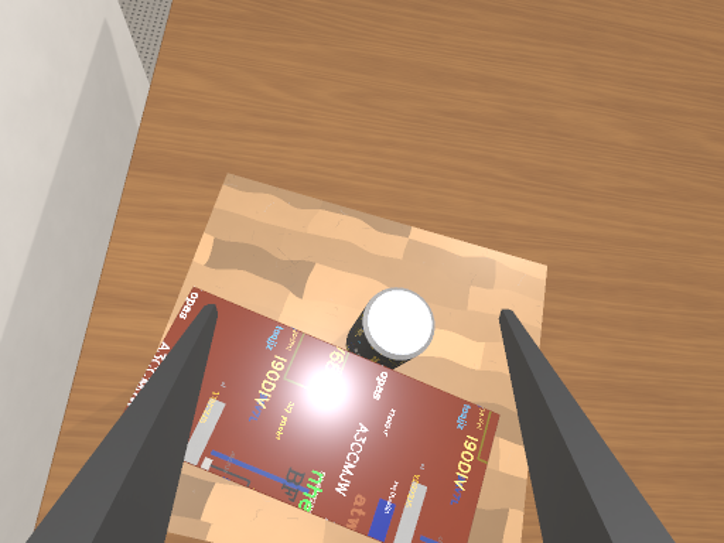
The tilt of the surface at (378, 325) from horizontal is 0 degrees.
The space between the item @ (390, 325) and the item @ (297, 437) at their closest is 0.016 m.
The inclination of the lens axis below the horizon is 69 degrees.
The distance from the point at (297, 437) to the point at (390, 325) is 0.125 m.
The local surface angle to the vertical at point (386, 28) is 90 degrees.
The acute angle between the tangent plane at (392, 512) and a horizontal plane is 0 degrees.
